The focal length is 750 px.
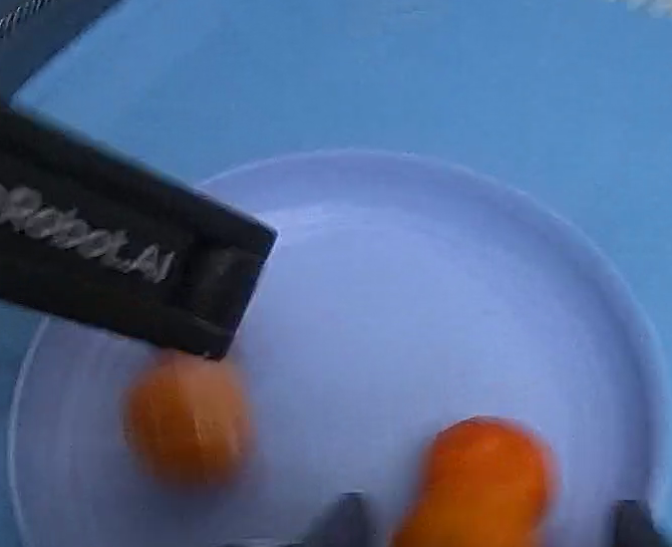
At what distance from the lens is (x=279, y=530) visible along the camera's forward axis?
0.207m

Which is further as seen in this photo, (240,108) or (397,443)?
(240,108)

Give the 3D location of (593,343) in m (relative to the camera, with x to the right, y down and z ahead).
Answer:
(0.082, 0.022, 0.229)

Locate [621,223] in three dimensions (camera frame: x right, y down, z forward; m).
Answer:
(0.113, -0.021, 0.285)

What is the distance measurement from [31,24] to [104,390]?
228 mm

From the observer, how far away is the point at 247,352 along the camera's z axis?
9.74 inches

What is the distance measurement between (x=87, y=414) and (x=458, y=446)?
119mm

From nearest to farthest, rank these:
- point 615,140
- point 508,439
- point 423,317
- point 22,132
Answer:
point 22,132 < point 508,439 < point 423,317 < point 615,140

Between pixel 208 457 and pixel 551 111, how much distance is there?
0.225 m

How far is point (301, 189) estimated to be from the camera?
27.6 cm

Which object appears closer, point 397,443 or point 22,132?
point 22,132

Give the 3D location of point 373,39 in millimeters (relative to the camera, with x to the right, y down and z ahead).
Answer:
(16, -121, 376)

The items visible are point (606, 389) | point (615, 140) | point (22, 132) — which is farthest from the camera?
point (615, 140)

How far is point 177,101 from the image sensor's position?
1.144 feet

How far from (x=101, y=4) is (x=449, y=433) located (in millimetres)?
333

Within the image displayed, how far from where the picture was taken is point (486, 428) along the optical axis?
0.200 meters

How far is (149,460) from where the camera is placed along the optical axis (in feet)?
0.686

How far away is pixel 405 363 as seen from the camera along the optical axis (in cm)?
24.0

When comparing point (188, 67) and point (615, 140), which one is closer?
point (615, 140)

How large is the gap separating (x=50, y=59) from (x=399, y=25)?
0.190m

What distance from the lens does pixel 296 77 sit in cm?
35.7

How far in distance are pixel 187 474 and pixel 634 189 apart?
0.694 feet

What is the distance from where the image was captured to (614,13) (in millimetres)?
386
